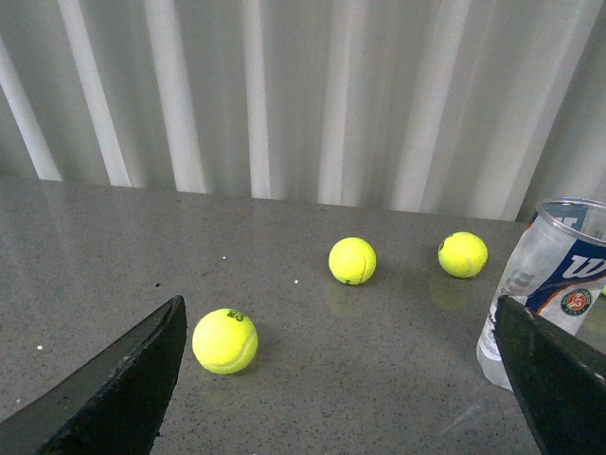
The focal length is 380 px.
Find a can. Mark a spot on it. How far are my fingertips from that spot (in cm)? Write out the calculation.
Where the fingertips would meet: at (335, 312), depth ≈ 10.2 cm
Can: at (549, 285), depth ≈ 33.5 cm
Forward = object depth − fingertip depth = 33.5 − 10.2 = 23.3 cm
Right of the fingertips ≈ 21.2 cm
Down from the fingertips ≈ 2.6 cm
Straight-line distance = √(forward² + right² + down²) = √(23.3² + 21.2² + 2.6²) = 31.6 cm
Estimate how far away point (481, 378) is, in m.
0.41
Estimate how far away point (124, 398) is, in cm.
7.1
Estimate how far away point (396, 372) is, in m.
0.42
